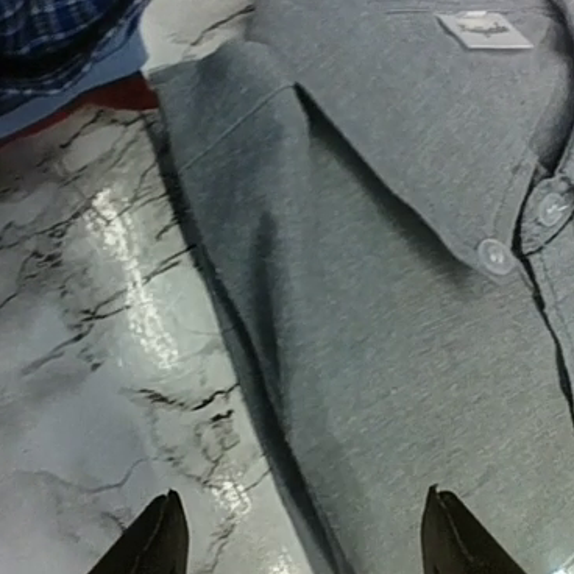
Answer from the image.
A vertical line starts at the photo's centre and slides sideways. To cross the grey cloth at 465,314 before reaching a side edge, which way should it slide, right or left?

Right

Of the two upright gridlines in a rule-of-thirds overlay, which one, left or right, is more distant from the grey cloth at 465,314?

Left

